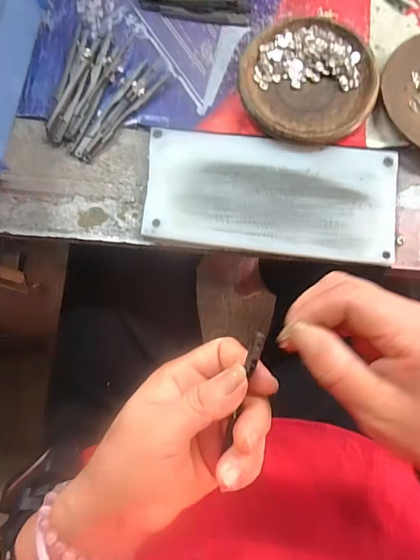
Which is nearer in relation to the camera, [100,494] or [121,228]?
[100,494]

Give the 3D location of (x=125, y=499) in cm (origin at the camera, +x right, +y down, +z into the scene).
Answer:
(-4.5, 11.7, 21.3)

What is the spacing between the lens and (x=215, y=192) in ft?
1.034

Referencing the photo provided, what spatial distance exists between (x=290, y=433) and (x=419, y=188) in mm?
258

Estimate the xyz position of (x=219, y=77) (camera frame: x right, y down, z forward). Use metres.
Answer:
(0.008, -0.174, 0.344)

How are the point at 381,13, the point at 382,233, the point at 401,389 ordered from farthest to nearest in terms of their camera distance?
1. the point at 381,13
2. the point at 382,233
3. the point at 401,389

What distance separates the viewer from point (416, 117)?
0.331 metres

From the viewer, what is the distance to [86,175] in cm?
32.8

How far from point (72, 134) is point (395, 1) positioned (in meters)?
0.310

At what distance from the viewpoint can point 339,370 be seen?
19.2 centimetres

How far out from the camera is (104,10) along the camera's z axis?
1.171 ft

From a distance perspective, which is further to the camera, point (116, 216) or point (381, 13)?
point (381, 13)

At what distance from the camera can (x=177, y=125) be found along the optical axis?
0.333 m

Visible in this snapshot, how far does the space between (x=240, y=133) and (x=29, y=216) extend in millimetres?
185

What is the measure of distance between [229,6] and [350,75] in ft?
0.408

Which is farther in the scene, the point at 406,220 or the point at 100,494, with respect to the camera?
the point at 406,220

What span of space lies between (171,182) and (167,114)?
6.5 cm

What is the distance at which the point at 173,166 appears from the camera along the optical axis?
31.9 centimetres

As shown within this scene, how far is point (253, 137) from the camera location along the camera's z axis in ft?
1.072

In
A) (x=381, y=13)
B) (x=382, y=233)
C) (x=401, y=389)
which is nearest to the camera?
(x=401, y=389)

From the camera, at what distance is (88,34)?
34.8 cm

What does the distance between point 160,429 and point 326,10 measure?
1.229ft

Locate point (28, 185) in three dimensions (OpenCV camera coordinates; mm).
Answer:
(-150, -78, 328)
